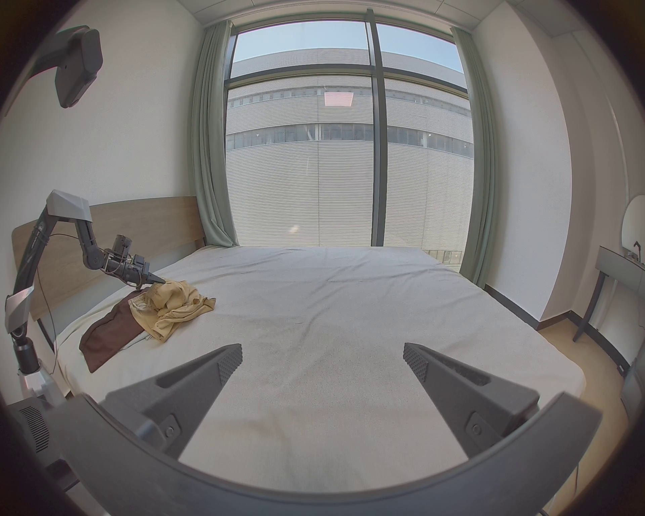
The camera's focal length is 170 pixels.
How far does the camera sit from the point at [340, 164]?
1.392 m from the camera.
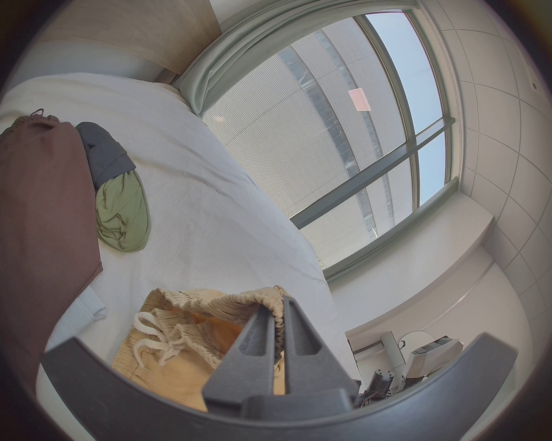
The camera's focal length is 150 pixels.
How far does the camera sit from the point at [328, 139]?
1.162 m from the camera.
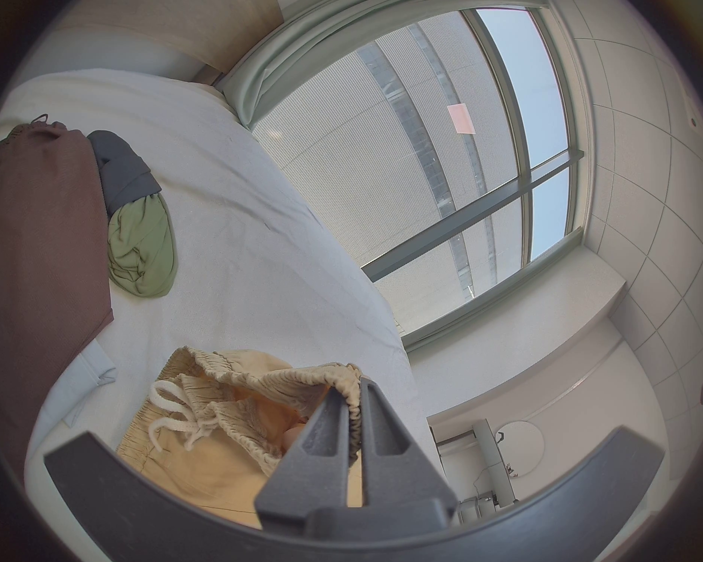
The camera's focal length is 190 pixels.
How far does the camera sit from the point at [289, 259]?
0.548 m from the camera.
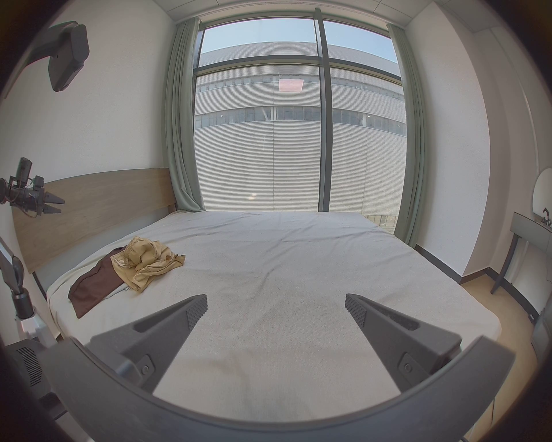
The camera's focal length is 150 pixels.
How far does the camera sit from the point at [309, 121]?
1.322 m from the camera.
